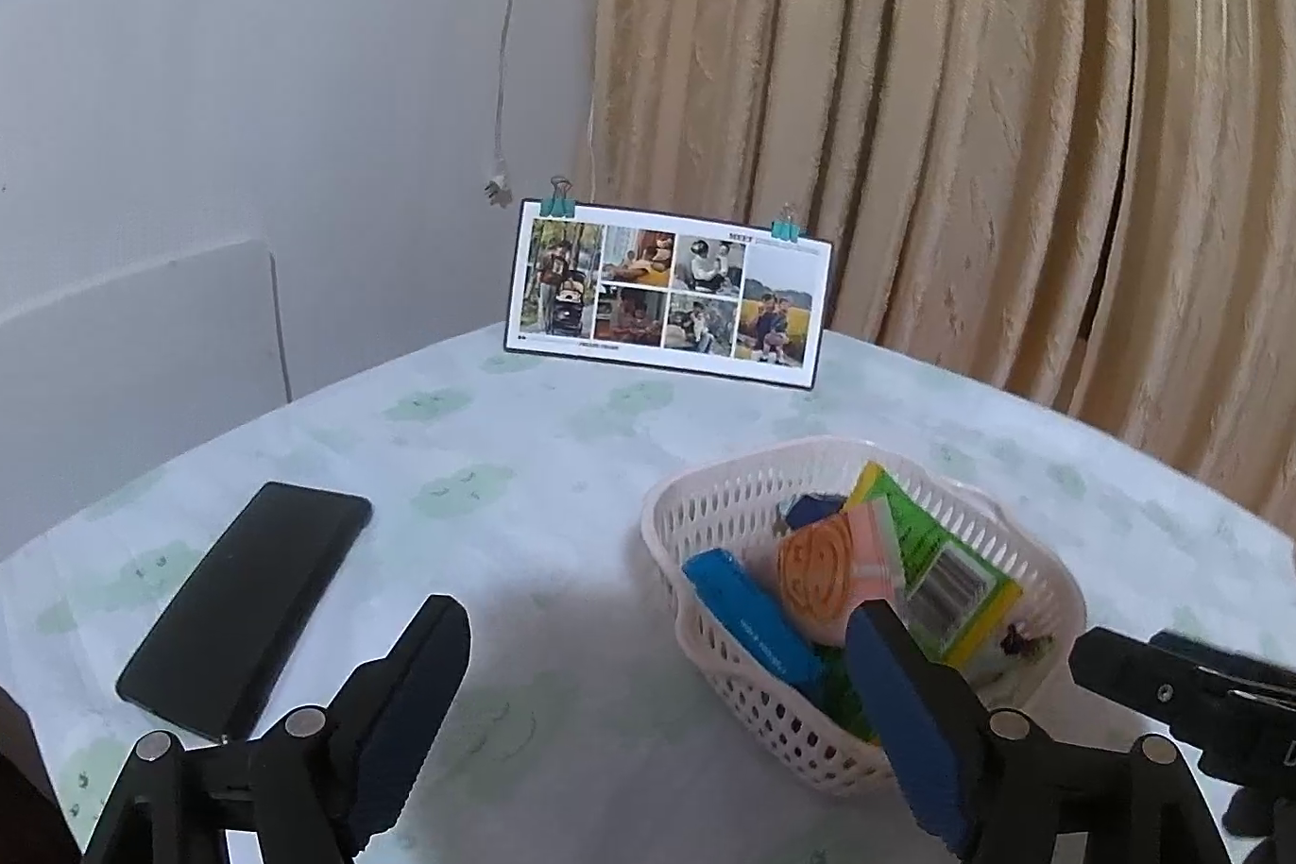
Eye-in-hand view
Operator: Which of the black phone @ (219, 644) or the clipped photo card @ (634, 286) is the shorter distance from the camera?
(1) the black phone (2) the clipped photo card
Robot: (1)
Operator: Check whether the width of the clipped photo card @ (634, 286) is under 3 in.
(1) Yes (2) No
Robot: (2)
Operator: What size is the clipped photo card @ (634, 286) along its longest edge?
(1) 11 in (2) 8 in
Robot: (1)
